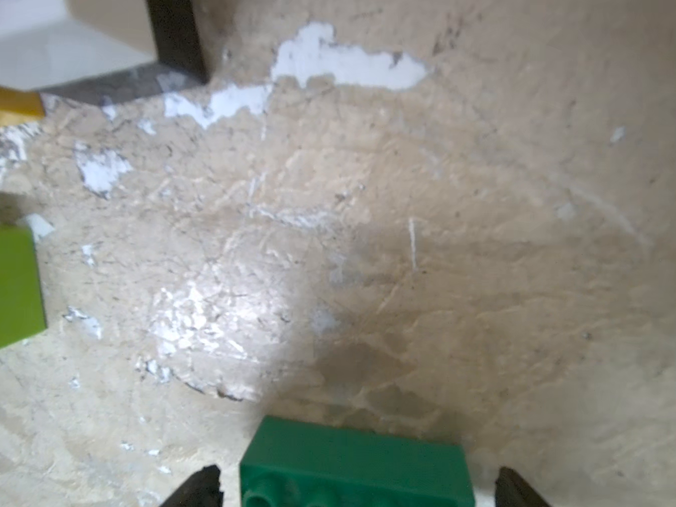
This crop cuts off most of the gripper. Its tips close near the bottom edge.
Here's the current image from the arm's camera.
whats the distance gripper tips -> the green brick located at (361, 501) About 0.007m straight-line.
